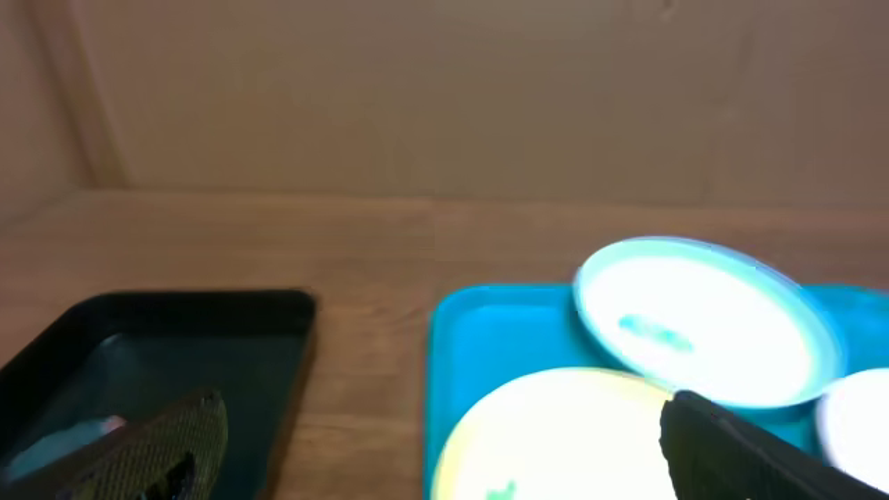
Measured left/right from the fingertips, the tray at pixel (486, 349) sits 3.2 centimetres to the right.
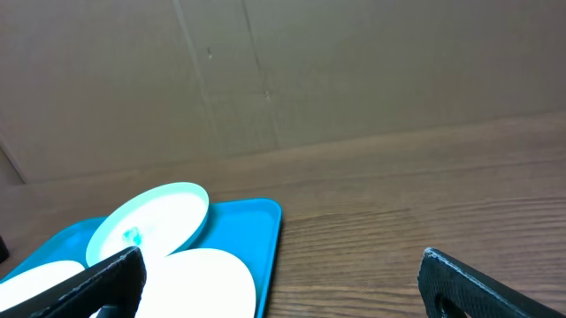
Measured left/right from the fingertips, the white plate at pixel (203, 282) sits 9.2 centimetres to the left.
